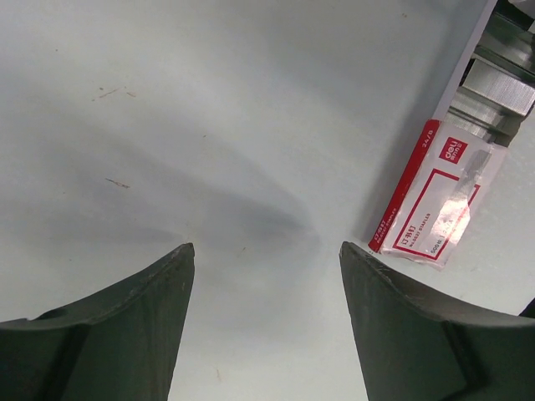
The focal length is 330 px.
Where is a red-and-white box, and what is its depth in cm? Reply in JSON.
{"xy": [450, 171], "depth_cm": 14.5}
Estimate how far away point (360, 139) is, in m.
0.146
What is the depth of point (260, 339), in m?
0.178
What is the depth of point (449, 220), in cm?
15.4
